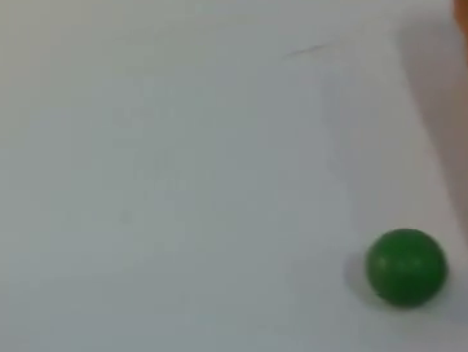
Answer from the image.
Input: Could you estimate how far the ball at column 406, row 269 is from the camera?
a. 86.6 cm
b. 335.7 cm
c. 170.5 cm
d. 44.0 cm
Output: d
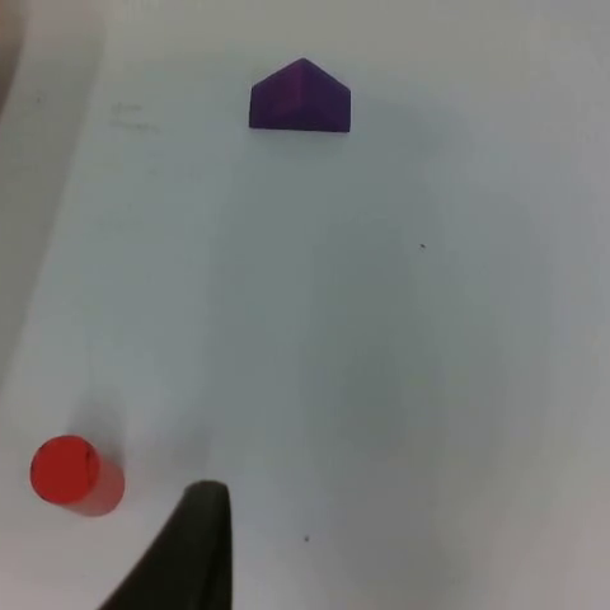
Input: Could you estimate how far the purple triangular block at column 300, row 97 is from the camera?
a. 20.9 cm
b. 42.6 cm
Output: b
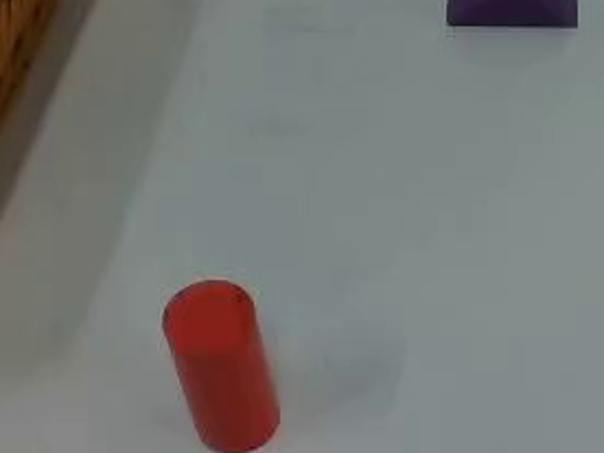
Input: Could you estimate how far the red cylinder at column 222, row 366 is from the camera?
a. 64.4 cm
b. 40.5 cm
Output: b
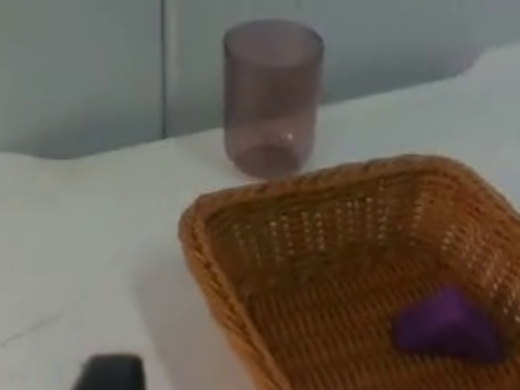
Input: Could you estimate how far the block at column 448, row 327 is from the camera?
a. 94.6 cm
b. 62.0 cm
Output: b
